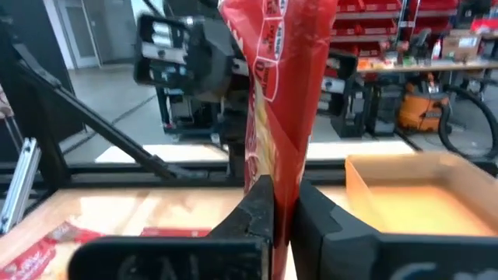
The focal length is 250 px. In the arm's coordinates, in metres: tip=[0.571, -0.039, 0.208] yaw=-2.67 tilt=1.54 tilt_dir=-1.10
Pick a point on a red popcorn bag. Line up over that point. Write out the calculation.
Red popcorn bag: pixel (278, 123)
Spot straight below the gripper: (274, 183)
Error right in the picture ≈ 0.001 m
Error up in the picture ≈ -0.012 m (as if seen from straight overhead; perspective puts the point's pixel above the landing spot)
Picture right, in the arm's axes = (cos(yaw), sin(yaw)) = (cos(-2.67), sin(-2.67)) = (-0.891, -0.454)
Picture up, in the arm's axes = (-sin(yaw), cos(yaw)) = (0.454, -0.891)
Move = error right × picture right + error up × picture up = 0.001 × (-0.891, -0.454) + (-0.012) × (0.454, -0.891) = (-0.006, 0.010) m
Goal = tip + move = (0.571, -0.039) + (-0.006, 0.010) = (0.565, -0.029) m
Length of the move = √((-0.006)² + 0.010²) = 0.012 m
Lined up before moving (within 0.02 m)? 0.012 < 0.02, so yes
